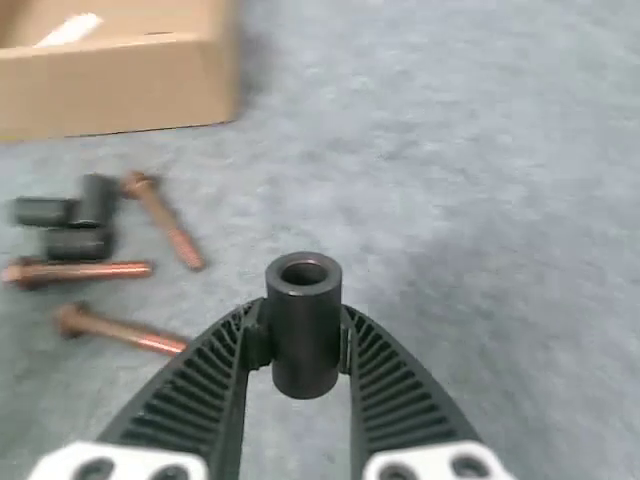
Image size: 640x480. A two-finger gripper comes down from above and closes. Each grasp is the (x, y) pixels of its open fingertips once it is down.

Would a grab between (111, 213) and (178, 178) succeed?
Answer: No

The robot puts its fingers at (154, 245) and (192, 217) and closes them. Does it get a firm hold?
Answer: Yes

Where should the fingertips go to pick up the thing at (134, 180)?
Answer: [[143, 236], [191, 208]]

